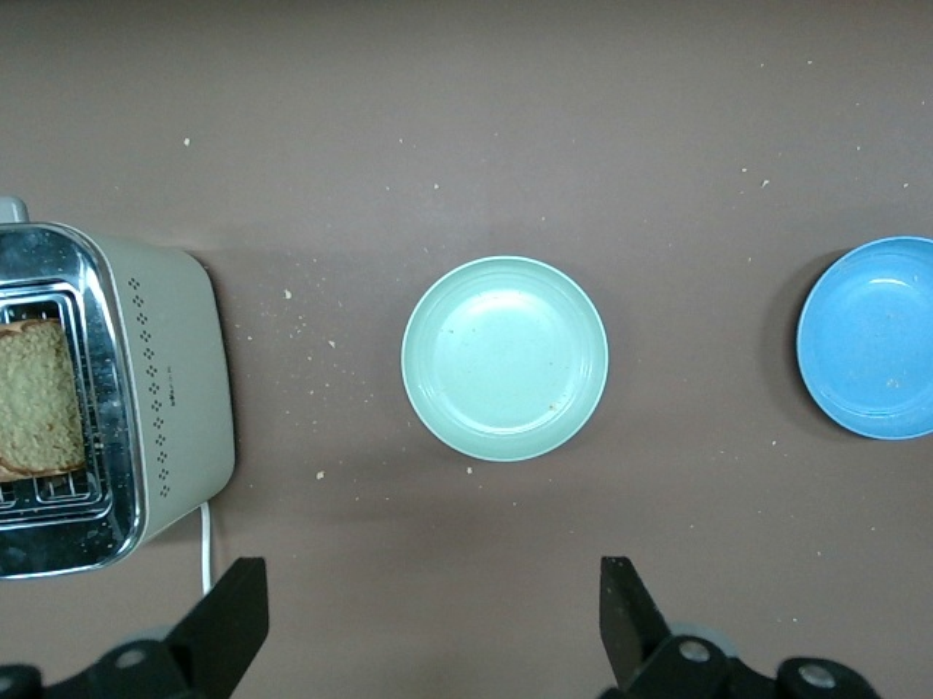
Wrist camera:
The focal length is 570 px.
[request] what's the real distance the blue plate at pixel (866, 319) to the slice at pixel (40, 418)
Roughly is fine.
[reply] It's about 71 centimetres.
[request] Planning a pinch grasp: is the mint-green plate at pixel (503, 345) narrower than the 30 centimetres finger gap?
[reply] yes
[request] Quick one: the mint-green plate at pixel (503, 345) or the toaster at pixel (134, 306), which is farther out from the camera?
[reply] The mint-green plate.
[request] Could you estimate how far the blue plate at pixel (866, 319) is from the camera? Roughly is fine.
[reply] 56 centimetres.
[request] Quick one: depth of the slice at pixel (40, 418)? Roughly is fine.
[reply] I'd estimate 38 centimetres.
